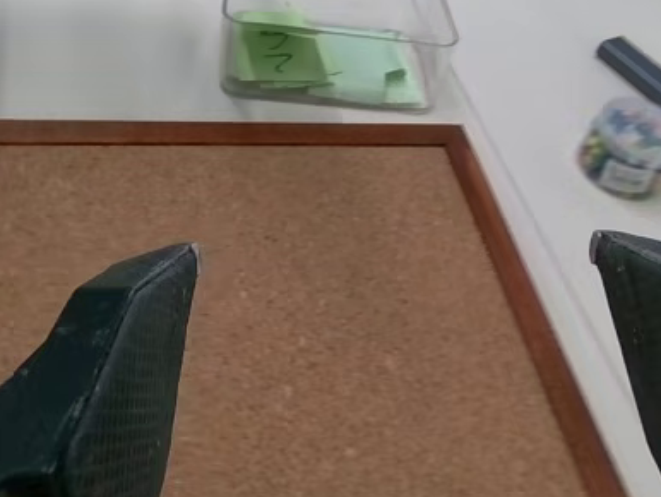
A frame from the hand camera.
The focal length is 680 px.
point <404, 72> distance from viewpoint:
0.461 m
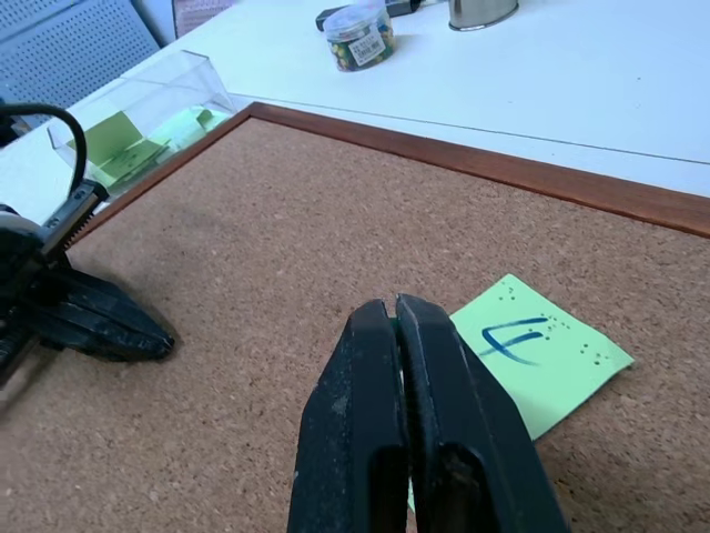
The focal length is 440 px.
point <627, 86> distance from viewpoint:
0.247 m
